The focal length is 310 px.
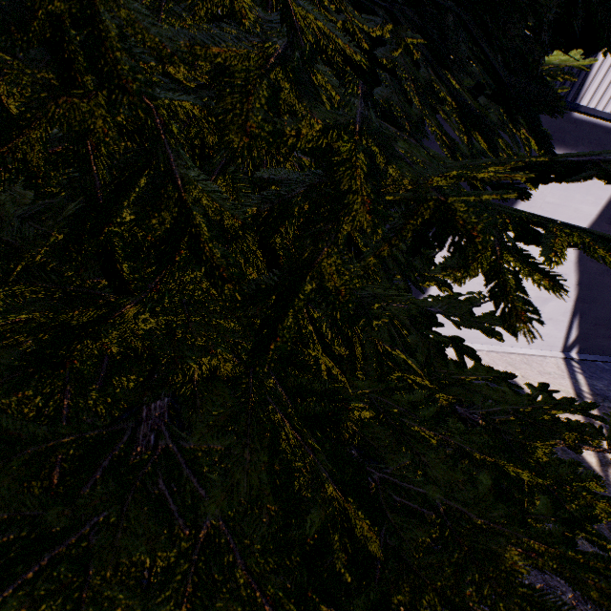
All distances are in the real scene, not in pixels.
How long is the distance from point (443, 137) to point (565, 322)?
8.60 m

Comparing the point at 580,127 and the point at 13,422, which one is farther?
the point at 580,127

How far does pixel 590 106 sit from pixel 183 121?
6.97 meters

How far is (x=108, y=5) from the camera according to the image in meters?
0.64

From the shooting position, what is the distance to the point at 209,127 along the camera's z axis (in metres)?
0.94

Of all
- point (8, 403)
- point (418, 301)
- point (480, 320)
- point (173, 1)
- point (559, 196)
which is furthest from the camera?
point (559, 196)

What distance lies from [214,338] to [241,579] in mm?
655

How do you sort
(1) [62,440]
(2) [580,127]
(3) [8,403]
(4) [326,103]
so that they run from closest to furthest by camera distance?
1. (1) [62,440]
2. (3) [8,403]
3. (4) [326,103]
4. (2) [580,127]

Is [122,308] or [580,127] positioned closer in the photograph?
[122,308]

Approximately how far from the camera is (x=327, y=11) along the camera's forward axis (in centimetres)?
133

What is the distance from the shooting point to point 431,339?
2639 mm

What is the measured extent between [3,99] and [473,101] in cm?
216

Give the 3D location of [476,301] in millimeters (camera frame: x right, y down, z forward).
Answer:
(1958, -49, 3490)

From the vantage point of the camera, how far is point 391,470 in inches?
41.2

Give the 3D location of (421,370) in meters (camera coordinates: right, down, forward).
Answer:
(0.79, 0.45, 2.08)

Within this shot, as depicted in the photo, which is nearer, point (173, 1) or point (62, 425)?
point (62, 425)

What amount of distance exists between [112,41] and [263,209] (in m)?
0.47

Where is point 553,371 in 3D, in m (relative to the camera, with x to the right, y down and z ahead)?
(6.21, 1.66, 7.65)

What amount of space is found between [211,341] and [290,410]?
36 cm

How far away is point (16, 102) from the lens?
1030mm

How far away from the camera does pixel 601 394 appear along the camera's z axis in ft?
23.8

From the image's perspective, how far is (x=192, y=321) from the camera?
110cm

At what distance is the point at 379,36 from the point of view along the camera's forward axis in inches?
73.9
